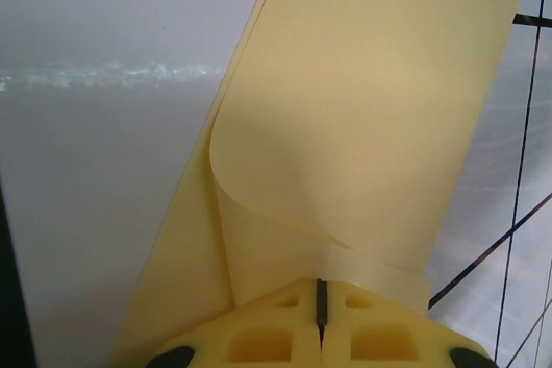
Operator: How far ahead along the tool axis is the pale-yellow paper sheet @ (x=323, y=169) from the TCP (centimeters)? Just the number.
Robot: 1.0
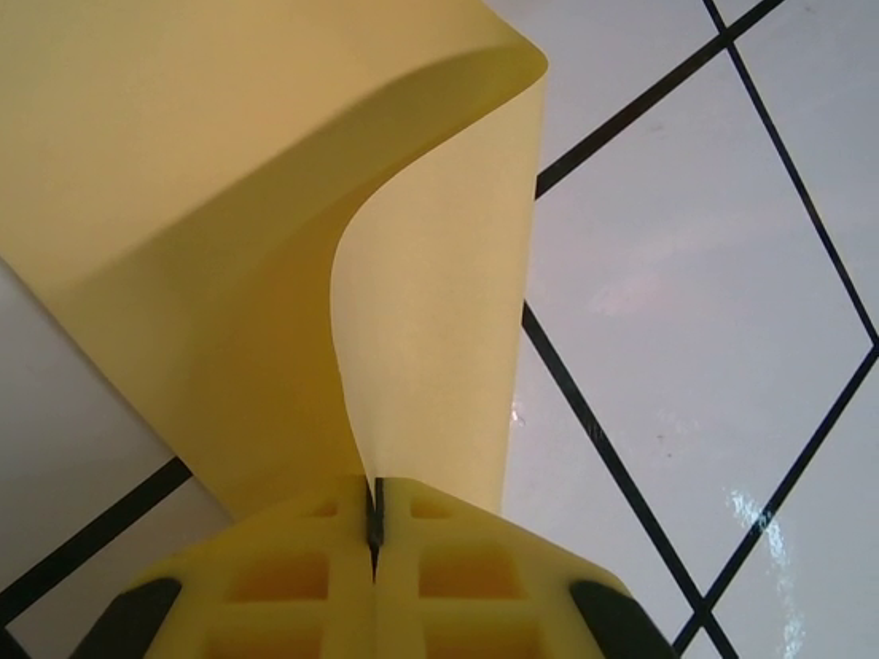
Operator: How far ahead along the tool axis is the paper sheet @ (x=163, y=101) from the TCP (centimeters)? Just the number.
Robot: 3.2
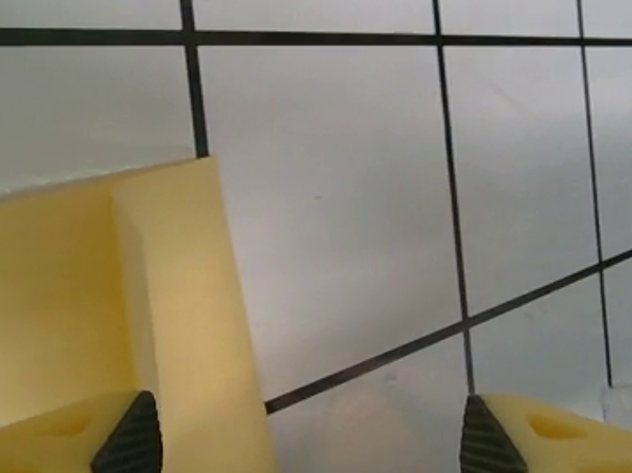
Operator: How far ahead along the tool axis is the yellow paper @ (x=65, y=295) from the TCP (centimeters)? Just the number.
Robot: 5.6
